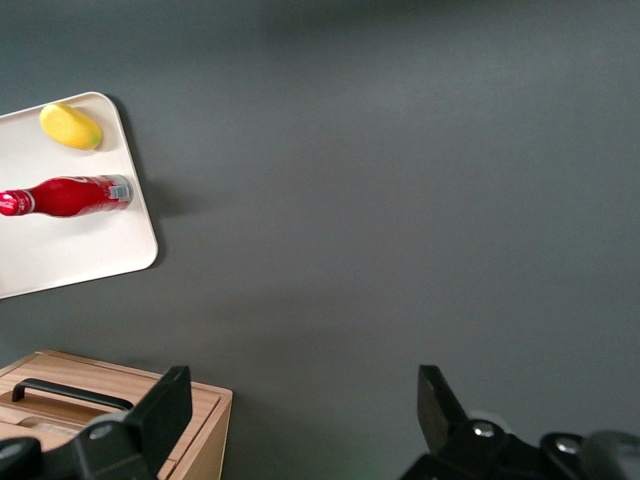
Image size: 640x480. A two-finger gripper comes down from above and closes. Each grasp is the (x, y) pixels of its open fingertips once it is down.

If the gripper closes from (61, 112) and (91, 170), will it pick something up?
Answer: No

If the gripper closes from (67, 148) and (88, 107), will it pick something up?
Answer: Yes

